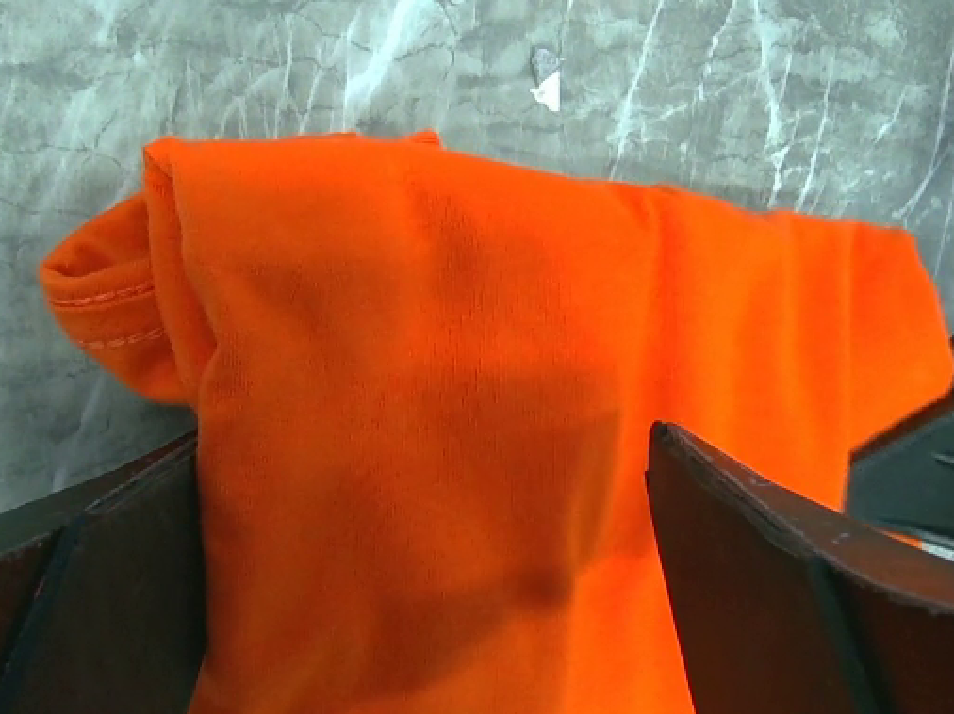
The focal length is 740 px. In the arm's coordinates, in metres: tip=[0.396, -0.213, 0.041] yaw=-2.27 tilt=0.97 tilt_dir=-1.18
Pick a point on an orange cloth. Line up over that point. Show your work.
Orange cloth: at (425, 343)
Where the gripper would land: (445, 435)
Gap right in the image ≈ -0.009 m
Gap up in the image ≈ 0.019 m
Image right, in the arm's axes = (cos(yaw), sin(yaw)) = (cos(-2.27), sin(-2.27)) = (-0.644, -0.765)
Image up, in the arm's axes = (-sin(yaw), cos(yaw)) = (0.765, -0.644)
Move = gap right × image right + gap up × image up = -0.009 × (-0.644, -0.765) + 0.019 × (0.765, -0.644) = (0.020, -0.005) m
New position = tip + move = (0.396, -0.213) + (0.020, -0.005) = (0.416, -0.218) m
Distance to move = √(0.020² + (-0.005)²) = 0.021 m
Already lined up (within 0.02 m)? 0.021 ≥ 0.02, so no
